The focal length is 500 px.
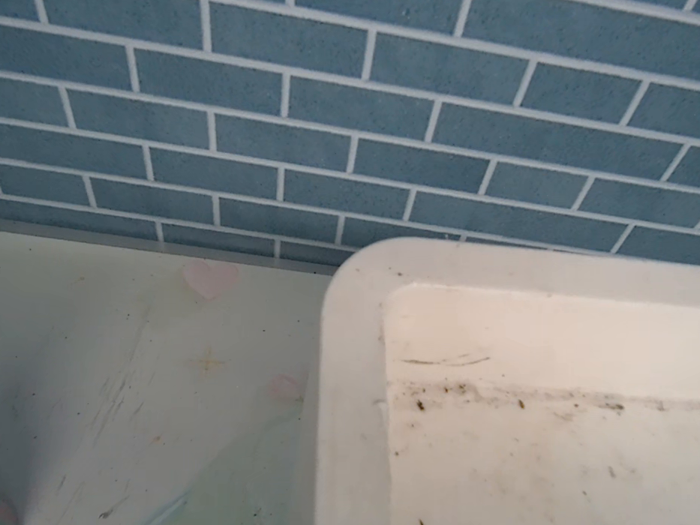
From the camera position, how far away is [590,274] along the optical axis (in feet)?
0.446

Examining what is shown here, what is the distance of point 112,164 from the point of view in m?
0.468

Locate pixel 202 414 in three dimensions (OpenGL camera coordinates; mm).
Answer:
(-115, -112, -382)

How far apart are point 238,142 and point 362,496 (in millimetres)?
397

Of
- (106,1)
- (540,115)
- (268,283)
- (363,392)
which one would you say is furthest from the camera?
(268,283)

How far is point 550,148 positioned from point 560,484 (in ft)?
1.161

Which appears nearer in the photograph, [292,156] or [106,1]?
[106,1]

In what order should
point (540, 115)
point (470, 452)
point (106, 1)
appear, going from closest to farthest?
point (470, 452), point (106, 1), point (540, 115)

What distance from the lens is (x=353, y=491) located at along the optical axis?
3.41 inches

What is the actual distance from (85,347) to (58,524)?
134 millimetres

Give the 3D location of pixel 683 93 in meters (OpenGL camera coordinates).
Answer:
(0.253, 0.118, -0.401)

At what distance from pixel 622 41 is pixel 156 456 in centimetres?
43.6

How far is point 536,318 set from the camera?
0.438 feet

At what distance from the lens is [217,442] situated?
0.369 metres

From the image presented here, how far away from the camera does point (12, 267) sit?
452mm

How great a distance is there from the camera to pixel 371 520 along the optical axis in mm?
83

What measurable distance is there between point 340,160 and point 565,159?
19.2 centimetres

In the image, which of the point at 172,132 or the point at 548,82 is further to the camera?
the point at 172,132

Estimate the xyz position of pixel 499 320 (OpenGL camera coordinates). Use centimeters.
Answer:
(4.0, -1.5, -13.4)

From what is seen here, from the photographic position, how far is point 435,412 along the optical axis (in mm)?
141

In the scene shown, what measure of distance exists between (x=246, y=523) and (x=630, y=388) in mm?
274

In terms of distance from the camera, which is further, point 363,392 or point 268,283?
point 268,283

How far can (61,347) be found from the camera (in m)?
0.405
